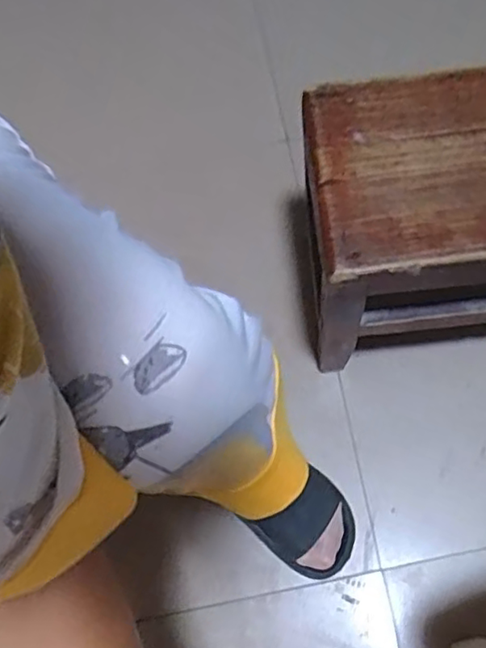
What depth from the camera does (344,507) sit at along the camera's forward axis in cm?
72.4

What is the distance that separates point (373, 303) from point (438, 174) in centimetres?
14.6

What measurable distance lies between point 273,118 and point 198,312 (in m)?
0.646

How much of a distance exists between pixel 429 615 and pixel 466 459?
7.71 inches

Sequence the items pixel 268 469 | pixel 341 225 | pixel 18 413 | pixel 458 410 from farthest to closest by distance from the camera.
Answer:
pixel 458 410, pixel 341 225, pixel 268 469, pixel 18 413

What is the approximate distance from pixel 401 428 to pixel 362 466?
7.0cm

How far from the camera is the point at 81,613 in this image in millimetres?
335

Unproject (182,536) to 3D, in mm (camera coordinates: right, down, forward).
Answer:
(-73, 264, 756)

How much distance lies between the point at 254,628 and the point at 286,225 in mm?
538

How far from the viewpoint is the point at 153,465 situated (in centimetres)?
29.5

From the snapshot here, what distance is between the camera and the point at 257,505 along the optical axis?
36.0 centimetres

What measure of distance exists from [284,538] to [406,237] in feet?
1.165

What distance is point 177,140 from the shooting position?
2.877 feet

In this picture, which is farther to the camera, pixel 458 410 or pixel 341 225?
pixel 458 410

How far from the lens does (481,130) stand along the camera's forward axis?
1.959 ft

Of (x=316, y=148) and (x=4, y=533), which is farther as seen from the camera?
(x=316, y=148)

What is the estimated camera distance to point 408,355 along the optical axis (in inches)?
31.48

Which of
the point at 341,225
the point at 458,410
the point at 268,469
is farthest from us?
the point at 458,410

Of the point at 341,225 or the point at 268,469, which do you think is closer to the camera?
the point at 268,469

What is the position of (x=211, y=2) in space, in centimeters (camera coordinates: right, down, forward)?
(-2.1, -31.5, 72.8)

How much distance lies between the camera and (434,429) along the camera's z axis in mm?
746

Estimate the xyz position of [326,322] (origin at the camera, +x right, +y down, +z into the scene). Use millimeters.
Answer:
(96, 3, 694)

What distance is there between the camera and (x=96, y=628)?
0.334 m
